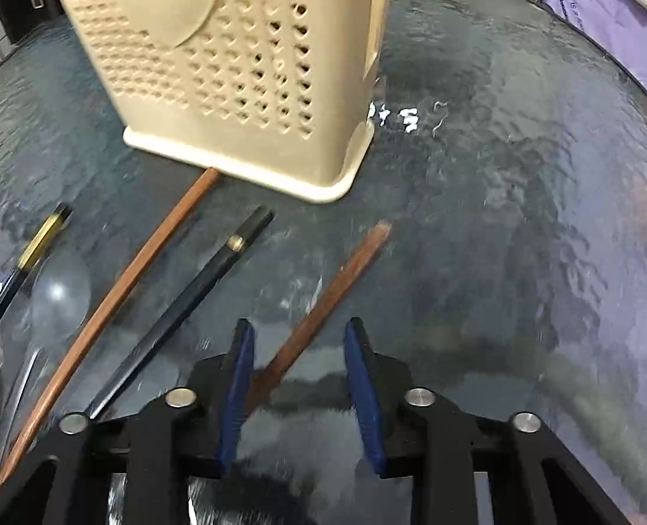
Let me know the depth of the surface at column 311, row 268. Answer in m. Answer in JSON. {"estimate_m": 0.148}
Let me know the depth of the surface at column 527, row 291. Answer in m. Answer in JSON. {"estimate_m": 0.145}
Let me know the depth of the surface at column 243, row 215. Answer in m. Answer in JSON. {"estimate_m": 0.158}
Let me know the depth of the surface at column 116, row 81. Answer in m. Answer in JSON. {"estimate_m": 0.137}
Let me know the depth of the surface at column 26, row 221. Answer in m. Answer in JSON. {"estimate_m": 0.155}
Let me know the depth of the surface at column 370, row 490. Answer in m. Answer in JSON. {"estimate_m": 0.110}
